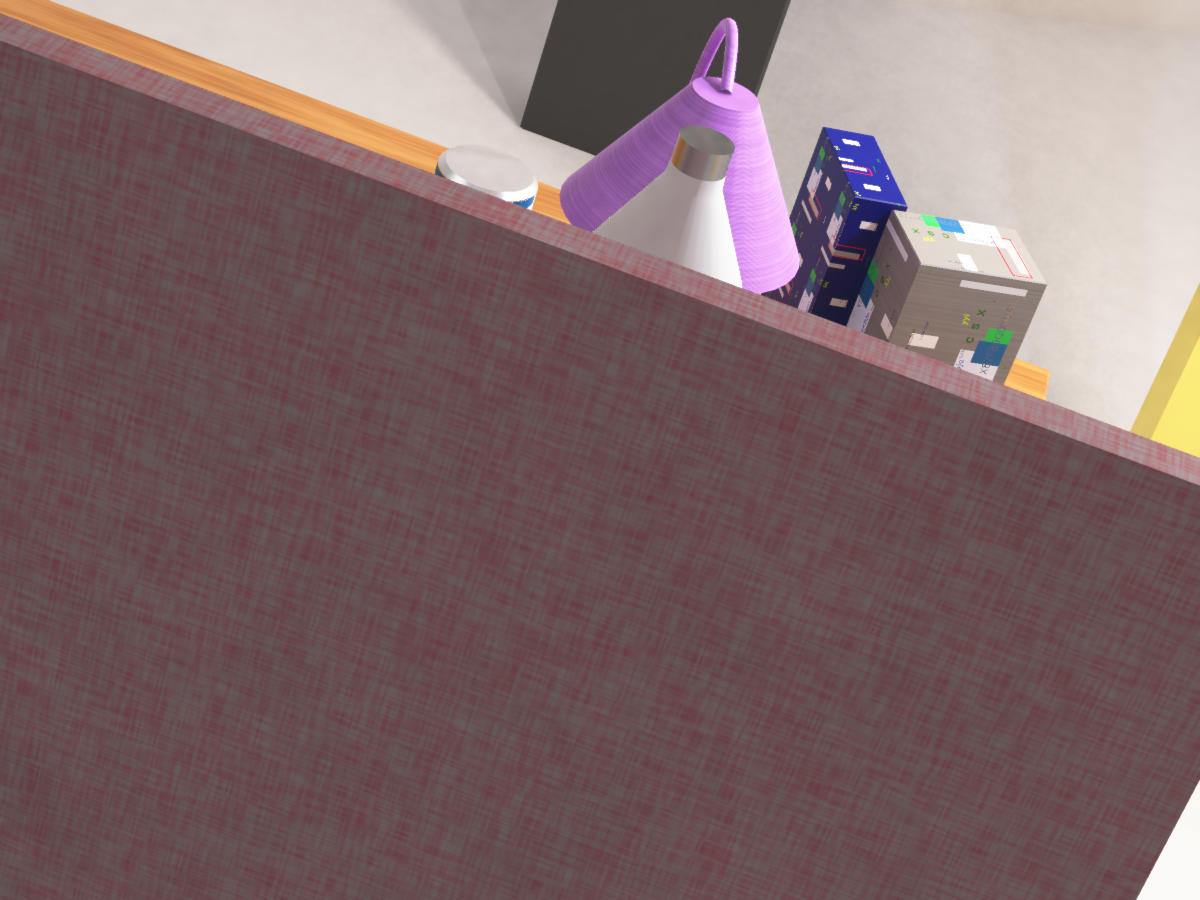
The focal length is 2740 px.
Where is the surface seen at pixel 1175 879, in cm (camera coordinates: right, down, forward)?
(62.7, 46.8, 298.5)

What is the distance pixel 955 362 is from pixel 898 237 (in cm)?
8.9

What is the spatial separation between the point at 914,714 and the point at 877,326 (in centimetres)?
73.4

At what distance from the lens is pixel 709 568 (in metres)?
1.04

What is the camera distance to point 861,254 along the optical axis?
178.0 centimetres

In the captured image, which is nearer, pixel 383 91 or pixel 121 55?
pixel 121 55

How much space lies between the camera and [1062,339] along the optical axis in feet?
13.00

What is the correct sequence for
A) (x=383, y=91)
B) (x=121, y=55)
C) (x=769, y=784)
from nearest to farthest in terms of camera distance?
(x=769, y=784) → (x=121, y=55) → (x=383, y=91)

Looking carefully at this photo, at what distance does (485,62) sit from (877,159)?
2.43m

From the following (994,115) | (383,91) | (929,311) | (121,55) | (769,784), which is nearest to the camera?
(769,784)

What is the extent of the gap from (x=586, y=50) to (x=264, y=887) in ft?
9.44

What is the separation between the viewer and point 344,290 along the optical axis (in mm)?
1017

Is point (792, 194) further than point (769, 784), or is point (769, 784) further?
point (792, 194)

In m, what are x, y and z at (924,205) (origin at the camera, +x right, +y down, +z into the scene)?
(0.497, -0.375, 4.200)

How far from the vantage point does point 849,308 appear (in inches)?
70.99

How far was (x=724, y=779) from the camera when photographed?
3.568 feet

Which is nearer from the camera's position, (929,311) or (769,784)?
(769,784)

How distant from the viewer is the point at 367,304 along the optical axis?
101.8cm

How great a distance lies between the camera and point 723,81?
1582mm

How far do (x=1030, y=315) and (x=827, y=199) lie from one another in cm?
15.6

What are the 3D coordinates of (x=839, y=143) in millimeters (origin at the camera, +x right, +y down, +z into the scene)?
(158, -203, 1812)

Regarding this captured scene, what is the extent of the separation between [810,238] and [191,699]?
0.80 m

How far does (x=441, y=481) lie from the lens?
104.8 centimetres
